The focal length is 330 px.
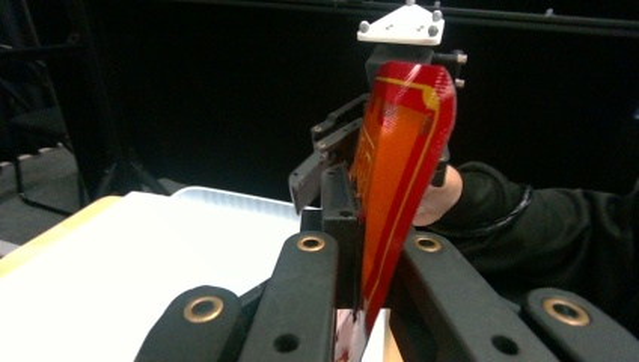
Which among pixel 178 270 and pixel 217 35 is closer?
pixel 178 270

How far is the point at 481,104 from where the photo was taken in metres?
1.031

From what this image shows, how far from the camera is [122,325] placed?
38.1cm

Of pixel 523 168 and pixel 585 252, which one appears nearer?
pixel 585 252

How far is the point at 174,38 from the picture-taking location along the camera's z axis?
1224 millimetres

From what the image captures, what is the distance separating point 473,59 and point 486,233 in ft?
2.505

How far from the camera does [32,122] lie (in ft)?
4.873

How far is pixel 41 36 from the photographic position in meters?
1.172

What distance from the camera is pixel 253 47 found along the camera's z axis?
1.151 m

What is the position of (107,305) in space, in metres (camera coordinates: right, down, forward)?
(-0.264, 0.154, 0.404)

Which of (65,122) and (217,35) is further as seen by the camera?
(65,122)

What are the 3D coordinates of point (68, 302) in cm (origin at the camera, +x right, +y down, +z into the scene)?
(-31.4, 15.1, 40.5)

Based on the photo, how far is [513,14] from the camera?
0.898 meters

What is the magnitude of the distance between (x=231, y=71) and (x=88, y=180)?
854 mm

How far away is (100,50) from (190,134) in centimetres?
44.6

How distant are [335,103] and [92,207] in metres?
0.800

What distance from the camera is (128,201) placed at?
0.613m

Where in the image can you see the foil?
(400, 151)
